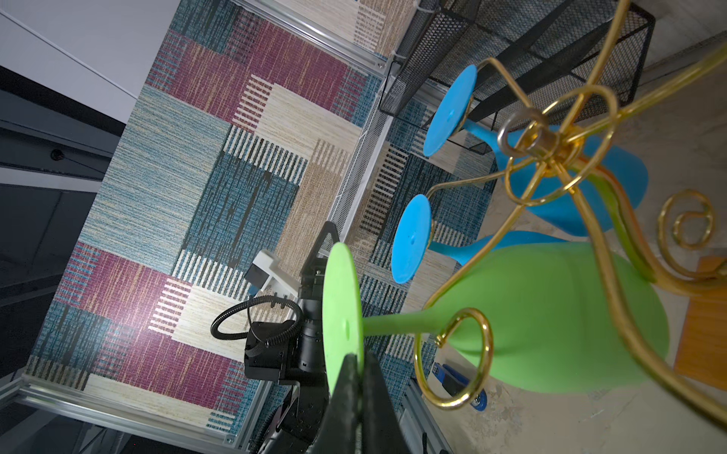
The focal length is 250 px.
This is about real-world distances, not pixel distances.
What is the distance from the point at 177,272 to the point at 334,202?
0.44m

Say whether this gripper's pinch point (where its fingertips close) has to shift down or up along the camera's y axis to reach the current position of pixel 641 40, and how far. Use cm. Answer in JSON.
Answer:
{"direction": "up", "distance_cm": 29.7}

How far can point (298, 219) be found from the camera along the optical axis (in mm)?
703

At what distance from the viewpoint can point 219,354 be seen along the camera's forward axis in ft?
2.22

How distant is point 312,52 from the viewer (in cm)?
69.6

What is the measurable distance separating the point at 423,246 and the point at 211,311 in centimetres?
67.1

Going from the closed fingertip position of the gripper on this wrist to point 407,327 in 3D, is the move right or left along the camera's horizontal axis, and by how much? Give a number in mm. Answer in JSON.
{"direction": "right", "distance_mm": 21}

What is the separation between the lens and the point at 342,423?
0.07 metres

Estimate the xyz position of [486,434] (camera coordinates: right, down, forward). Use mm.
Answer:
(234, 360, 468)

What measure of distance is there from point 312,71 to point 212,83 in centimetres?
26.0

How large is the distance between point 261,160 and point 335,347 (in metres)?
0.66

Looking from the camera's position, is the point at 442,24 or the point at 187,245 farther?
the point at 187,245

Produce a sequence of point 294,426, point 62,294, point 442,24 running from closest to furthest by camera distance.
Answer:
point 442,24, point 294,426, point 62,294

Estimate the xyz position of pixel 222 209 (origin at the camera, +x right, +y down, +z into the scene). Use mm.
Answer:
(-359, -38, 667)

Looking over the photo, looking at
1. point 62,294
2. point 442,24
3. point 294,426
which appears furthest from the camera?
point 62,294

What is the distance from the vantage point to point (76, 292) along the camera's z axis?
2.021ft

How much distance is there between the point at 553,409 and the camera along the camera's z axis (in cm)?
38.0

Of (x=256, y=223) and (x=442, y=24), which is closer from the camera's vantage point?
(x=442, y=24)

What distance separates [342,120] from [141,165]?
1.703 ft

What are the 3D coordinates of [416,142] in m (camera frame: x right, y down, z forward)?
(0.167, -0.226, 0.749)

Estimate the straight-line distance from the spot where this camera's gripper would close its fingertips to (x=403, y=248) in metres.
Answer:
0.16

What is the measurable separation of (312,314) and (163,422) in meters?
0.62

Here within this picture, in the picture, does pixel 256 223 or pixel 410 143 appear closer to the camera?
pixel 256 223

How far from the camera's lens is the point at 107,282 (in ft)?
2.06

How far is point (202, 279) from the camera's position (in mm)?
664

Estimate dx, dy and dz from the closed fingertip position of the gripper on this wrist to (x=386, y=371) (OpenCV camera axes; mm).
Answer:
(79, 357, 667)

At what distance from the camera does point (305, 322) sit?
0.38 metres
